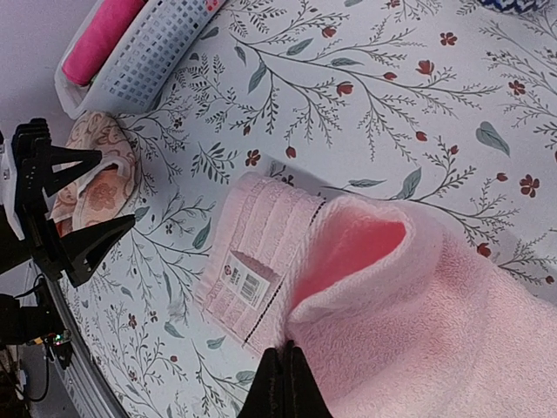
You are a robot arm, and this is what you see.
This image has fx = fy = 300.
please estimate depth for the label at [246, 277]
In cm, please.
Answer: Roughly 23.6 centimeters
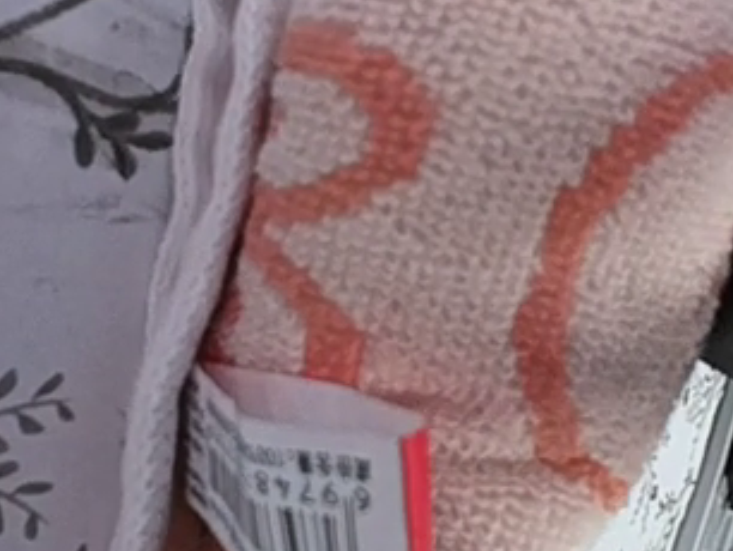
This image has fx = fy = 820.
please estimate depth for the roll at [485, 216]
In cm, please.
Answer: Roughly 6.9 centimeters
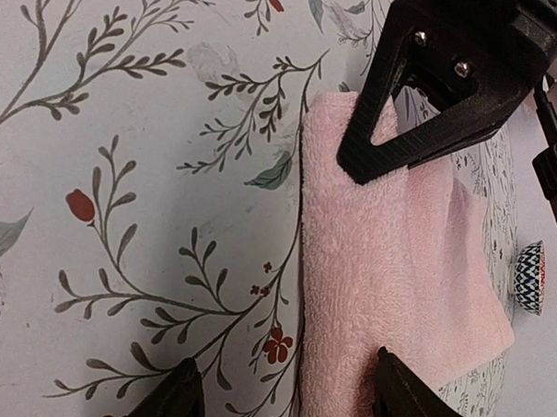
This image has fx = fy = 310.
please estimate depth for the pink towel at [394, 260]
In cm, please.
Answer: Roughly 11.6 centimeters
